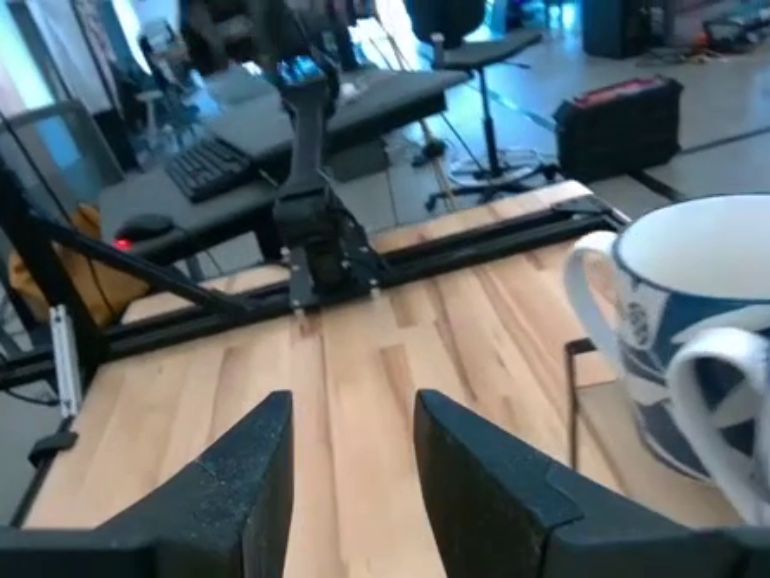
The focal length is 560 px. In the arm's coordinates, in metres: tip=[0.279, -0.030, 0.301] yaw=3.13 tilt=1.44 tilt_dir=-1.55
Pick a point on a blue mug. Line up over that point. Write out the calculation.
Blue mug: at (732, 260)
Where the gripper would land: below the image
Gap right in the image ≈ 0.151 m
Gap up in the image ≈ 0.117 m
Image right, in the arm's axes = (cos(yaw), sin(yaw)) = (cos(3.13), sin(3.13)) = (-1.000, 0.012)
Image up, in the arm's axes = (-sin(yaw), cos(yaw)) = (-0.012, -1.000)
Move = gap right * image right + gap up * image up = 0.151 * (-1.000, 0.012) + 0.117 * (-0.012, -1.000) = (-0.152, -0.115) m
Goal = tip + move = (0.279, -0.030) + (-0.152, -0.115) = (0.127, -0.145) m
Length of the move = sqrt((-0.152)^2 + (-0.115)^2) = 0.191 m
Lined up before moving (within 0.02 m)? 0.191 >= 0.02, so no
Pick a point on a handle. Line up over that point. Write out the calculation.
Handle: at (736, 346)
Where the gripper would land: below the image
Gap right in the image ≈ 0.119 m
Gap up in the image ≈ 0.065 m
Image right, in the arm's axes = (cos(yaw), sin(yaw)) = (cos(3.13), sin(3.13)) = (-1.000, 0.012)
Image up, in the arm's axes = (-sin(yaw), cos(yaw)) = (-0.012, -1.000)
Move = gap right * image right + gap up * image up = 0.119 * (-1.000, 0.012) + 0.065 * (-0.012, -1.000) = (-0.120, -0.064) m
Goal = tip + move = (0.279, -0.030) + (-0.120, -0.064) = (0.159, -0.094) m
Length of the move = sqrt((-0.120)^2 + (-0.064)^2) = 0.136 m
Lined up before moving (within 0.02 m)? 0.136 >= 0.02, so no
